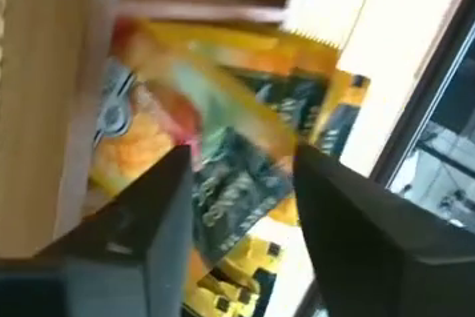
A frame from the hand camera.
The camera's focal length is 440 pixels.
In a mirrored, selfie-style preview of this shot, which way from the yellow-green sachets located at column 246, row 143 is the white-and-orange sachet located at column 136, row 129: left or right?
right
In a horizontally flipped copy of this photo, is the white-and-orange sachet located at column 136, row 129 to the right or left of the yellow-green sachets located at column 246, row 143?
right
